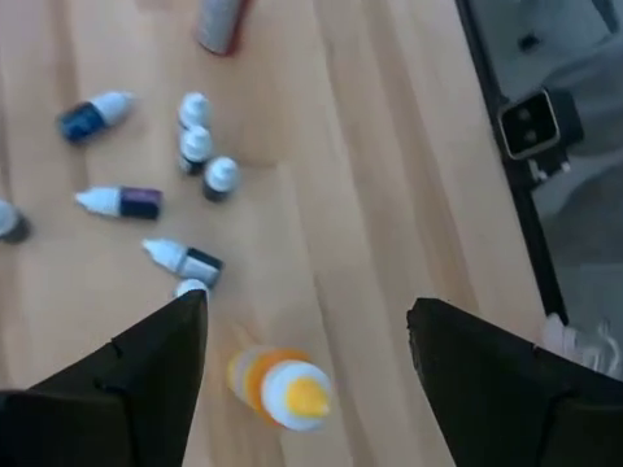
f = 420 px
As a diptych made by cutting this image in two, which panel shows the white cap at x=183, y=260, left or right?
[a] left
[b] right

a

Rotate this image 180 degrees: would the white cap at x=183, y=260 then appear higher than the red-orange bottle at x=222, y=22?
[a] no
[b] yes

b

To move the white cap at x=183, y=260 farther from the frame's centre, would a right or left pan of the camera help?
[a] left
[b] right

b

